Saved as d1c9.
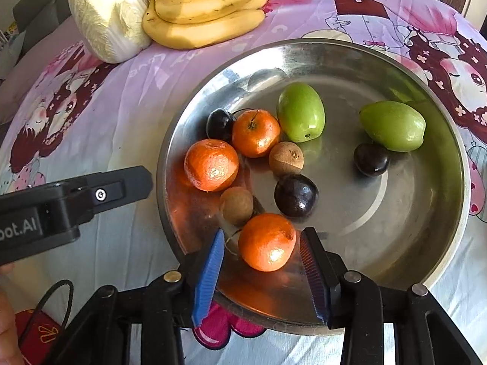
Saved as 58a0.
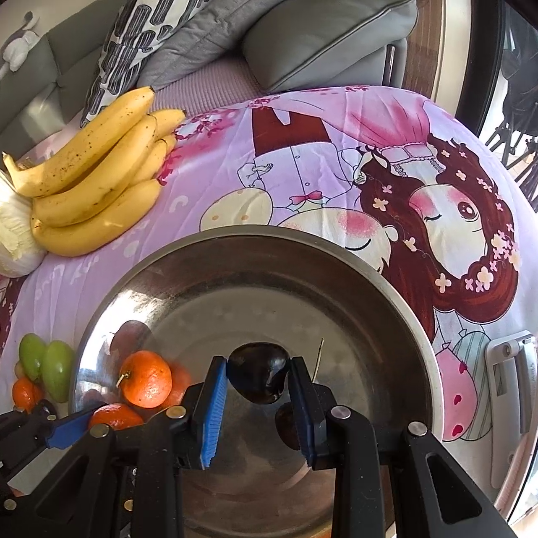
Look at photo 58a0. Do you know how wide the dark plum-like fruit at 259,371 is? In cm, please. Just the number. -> 2.6
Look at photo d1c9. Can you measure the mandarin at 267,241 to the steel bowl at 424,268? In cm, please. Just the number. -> 10.2
